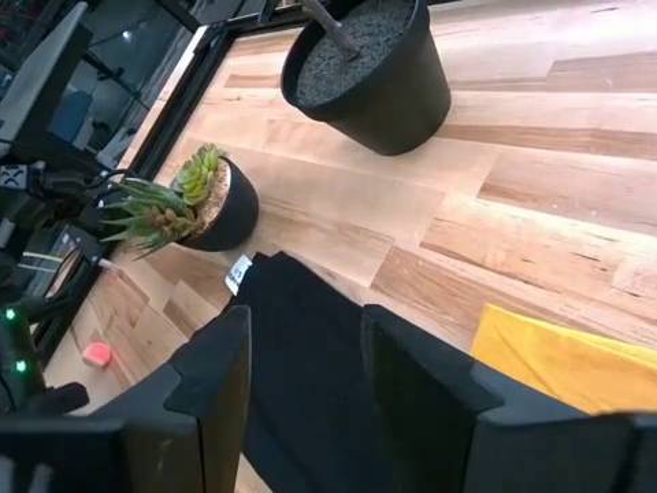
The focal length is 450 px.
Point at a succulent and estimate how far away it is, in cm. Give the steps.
Pixel: (193, 184)
Edge pixels: (185, 198), (217, 148)
Size in pixels = √((217 − 185)² + (198 − 148)²) = 59 px
Actual size ≈ 5.9 cm
Distance = focal length × actual size ÷ size in pixels = 450 × 5.9 ÷ 59 = 45.0 cm
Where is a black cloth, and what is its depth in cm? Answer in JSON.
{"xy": [314, 449], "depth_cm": 30.4}
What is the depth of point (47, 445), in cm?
3.6
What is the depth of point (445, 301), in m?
0.296
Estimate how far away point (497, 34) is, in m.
0.360
